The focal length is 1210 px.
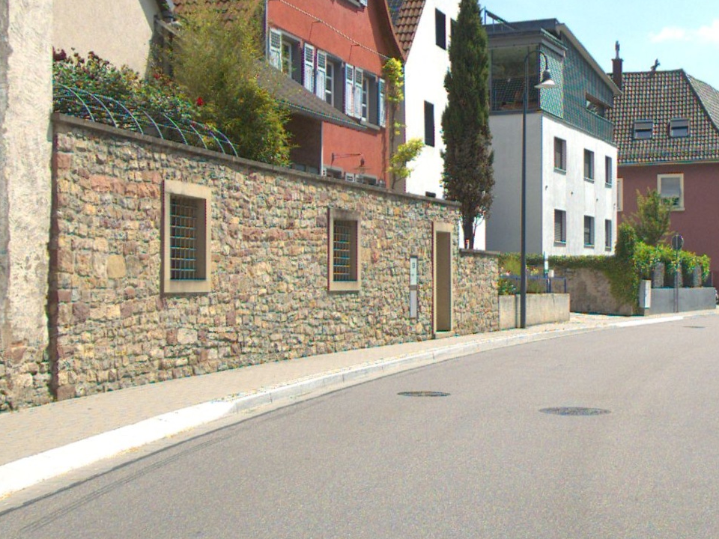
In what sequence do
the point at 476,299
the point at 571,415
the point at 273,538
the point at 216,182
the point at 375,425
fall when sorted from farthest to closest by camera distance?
the point at 476,299 > the point at 216,182 > the point at 571,415 > the point at 375,425 > the point at 273,538

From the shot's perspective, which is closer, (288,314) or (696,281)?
(288,314)

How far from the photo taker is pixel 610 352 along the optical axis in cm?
2458

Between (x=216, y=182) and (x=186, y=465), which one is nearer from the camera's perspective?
(x=186, y=465)

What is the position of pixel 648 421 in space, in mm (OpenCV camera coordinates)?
(3204, 1608, 13213)

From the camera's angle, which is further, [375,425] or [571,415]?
[571,415]

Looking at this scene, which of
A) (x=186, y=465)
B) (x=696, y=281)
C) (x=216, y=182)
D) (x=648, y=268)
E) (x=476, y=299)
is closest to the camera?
(x=186, y=465)

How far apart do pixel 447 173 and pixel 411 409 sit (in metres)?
16.3

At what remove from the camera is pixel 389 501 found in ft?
27.4

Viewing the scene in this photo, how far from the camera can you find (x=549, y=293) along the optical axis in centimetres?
3599

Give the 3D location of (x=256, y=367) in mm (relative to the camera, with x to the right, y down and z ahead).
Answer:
(-1510, 1384, 18134)

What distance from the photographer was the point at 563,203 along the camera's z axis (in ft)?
165

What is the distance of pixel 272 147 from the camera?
63.4 feet

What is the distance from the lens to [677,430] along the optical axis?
1238 centimetres

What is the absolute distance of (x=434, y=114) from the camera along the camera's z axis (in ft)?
113

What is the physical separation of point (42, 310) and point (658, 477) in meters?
6.97

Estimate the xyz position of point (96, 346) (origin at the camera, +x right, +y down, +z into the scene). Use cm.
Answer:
(-298, 84, 1414)

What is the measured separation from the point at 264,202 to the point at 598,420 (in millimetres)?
7366

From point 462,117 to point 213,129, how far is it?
1186 centimetres

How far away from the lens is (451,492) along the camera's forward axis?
8828 millimetres

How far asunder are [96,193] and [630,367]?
408 inches

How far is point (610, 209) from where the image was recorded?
2271 inches

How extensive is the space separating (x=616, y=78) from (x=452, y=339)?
144ft
